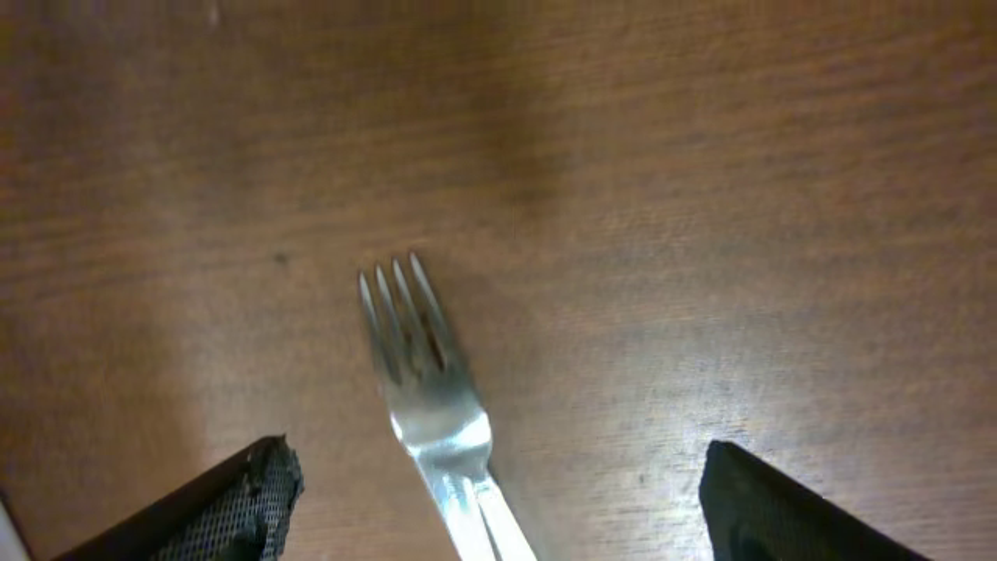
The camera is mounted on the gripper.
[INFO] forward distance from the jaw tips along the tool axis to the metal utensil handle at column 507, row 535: 1.9 in
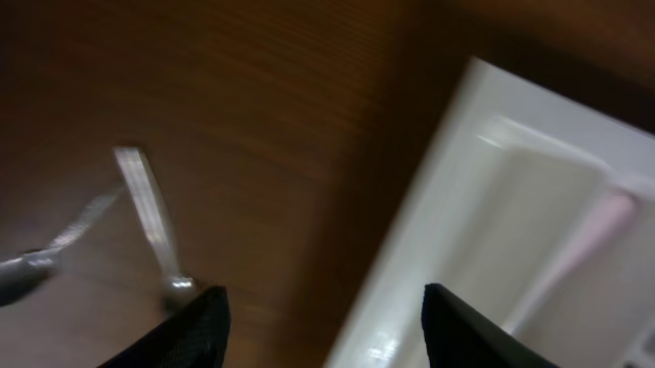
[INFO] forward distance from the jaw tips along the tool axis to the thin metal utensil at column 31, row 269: 4.8 in
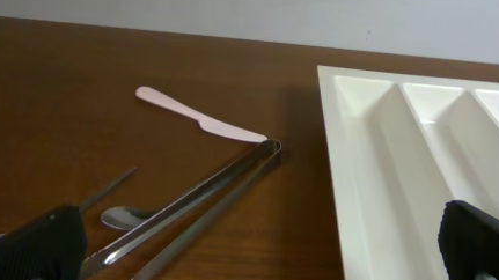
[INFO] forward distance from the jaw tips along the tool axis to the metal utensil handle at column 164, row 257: 4.5 in
